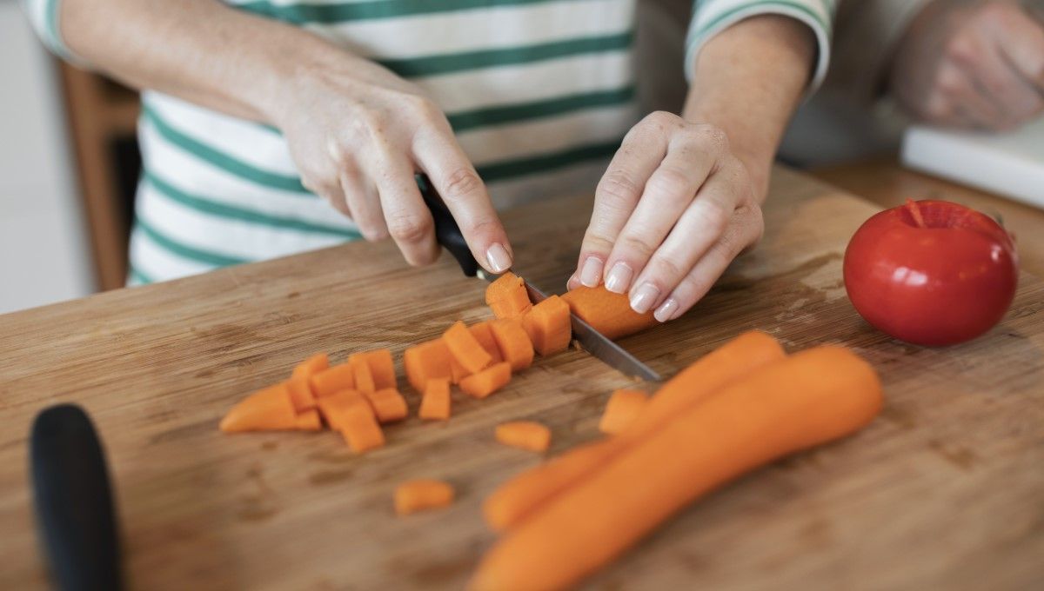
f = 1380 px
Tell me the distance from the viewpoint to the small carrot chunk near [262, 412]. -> Estimated at 23.1 inches.
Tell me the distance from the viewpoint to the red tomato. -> Estimated at 23.9 inches.
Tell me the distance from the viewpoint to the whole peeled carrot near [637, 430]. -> Estimated at 22.0 inches.
